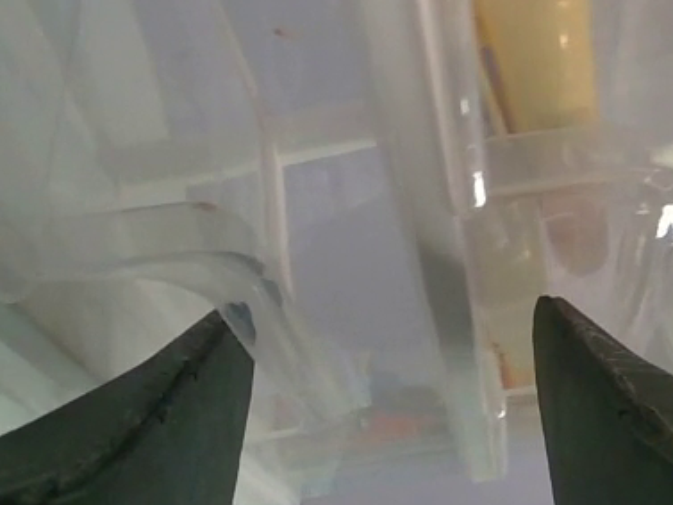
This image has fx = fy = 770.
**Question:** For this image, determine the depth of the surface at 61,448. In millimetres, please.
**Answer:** about 81 mm

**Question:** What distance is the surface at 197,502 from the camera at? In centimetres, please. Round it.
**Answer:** about 10 cm

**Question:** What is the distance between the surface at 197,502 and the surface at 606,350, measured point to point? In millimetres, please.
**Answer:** about 60 mm

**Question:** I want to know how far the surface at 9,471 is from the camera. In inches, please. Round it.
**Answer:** about 3 in

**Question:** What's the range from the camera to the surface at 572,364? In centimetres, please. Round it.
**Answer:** about 11 cm

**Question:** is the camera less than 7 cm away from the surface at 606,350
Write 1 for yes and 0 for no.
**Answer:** 0

